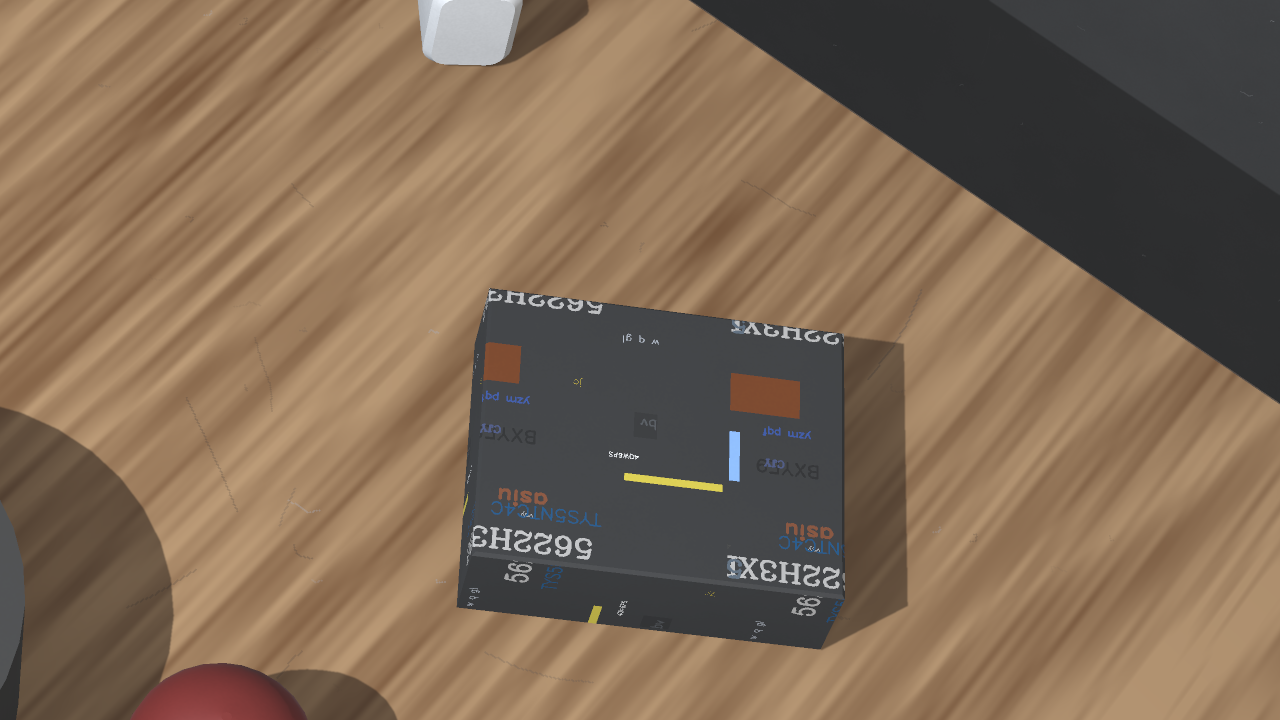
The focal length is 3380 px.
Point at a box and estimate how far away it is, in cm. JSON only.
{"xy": [655, 471], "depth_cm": 79.8}
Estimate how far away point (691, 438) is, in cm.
80.5
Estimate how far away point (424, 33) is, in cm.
87.6
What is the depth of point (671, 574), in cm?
78.4
